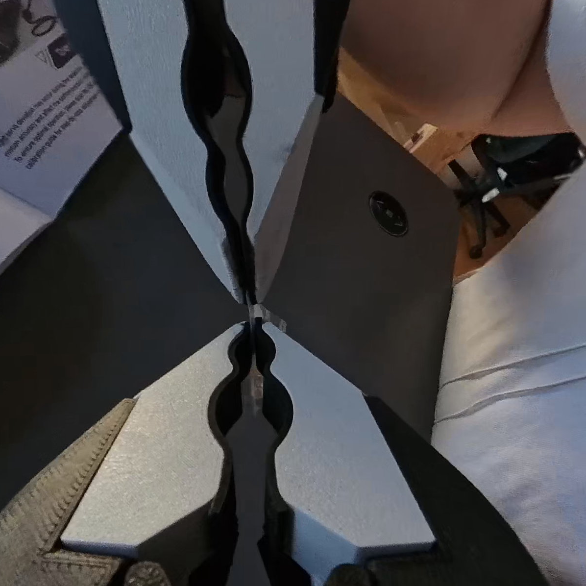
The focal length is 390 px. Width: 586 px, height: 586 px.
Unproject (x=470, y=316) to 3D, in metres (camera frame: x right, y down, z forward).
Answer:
(0.106, 0.018, 0.253)

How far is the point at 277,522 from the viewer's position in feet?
0.228

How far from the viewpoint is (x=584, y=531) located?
14.9 centimetres

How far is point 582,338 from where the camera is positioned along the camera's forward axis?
187mm

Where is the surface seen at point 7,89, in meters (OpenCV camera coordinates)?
(-0.122, -0.084, 0.174)

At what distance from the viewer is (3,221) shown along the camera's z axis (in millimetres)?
142

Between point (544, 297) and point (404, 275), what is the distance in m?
0.079

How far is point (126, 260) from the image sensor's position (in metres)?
0.171

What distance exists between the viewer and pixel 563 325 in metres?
0.197

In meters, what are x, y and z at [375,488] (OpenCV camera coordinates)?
(0.015, 0.037, 0.070)

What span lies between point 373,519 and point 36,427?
11.9cm

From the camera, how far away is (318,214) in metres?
0.251

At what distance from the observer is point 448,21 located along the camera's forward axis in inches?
10.76

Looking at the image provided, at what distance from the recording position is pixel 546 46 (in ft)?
0.975
